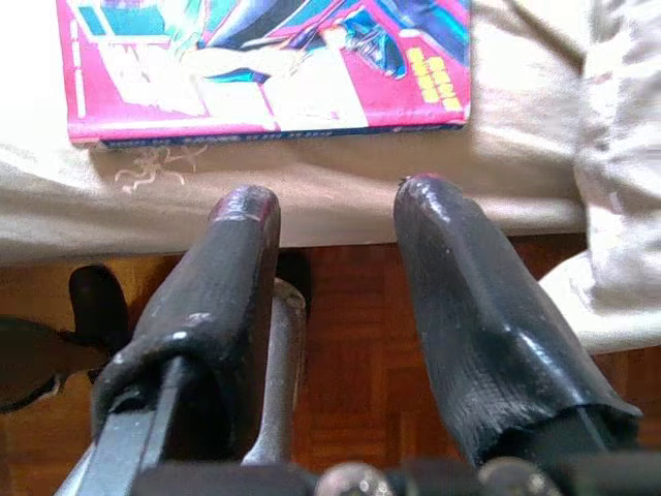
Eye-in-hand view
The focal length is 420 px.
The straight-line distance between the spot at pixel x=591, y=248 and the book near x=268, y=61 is 7.6 inches.
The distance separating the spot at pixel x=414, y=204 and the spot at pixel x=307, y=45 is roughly 6.2 inches.
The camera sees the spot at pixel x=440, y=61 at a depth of 8.2 inches.
